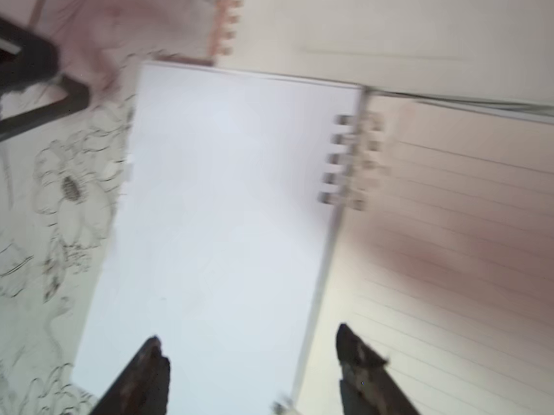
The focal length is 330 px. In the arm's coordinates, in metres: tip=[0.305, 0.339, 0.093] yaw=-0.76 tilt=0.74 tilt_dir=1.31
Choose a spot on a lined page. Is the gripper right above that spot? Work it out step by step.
Lined page: at (527, 274)
Where the gripper would land: (317, 302)
Offset right in the image ≈ 0.089 m
Offset up in the image ≈ 0.018 m
Image right, in the arm's axes = (cos(yaw), sin(yaw)) = (cos(-0.76), sin(-0.76)) = (0.725, -0.689)
Image up, in the arm's axes = (-sin(yaw), cos(yaw)) = (0.689, 0.725)
Move = offset right × image right + offset up × image up = 0.089 × (0.725, -0.689) + 0.018 × (0.689, 0.725) = (0.077, -0.048) m
Target = tip + move = (0.305, 0.339) + (0.077, -0.048) = (0.382, 0.291) m
Length of the move = √(0.077² + (-0.048)²) = 0.091 m
Lined up (within 0.02 m)? 0.091 ≥ 0.02, so no
